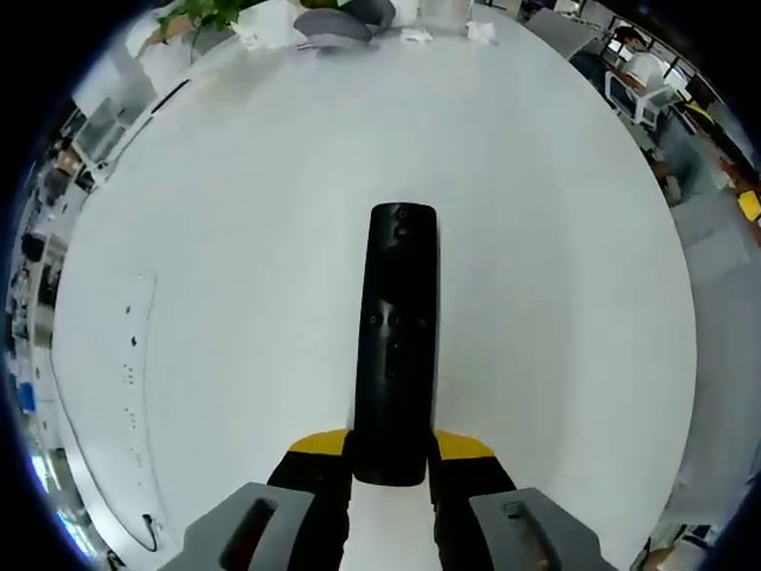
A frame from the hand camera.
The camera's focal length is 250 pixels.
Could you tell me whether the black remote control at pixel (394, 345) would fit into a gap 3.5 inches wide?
Yes.
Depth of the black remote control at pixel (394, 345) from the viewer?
I'd estimate 11.2 centimetres.
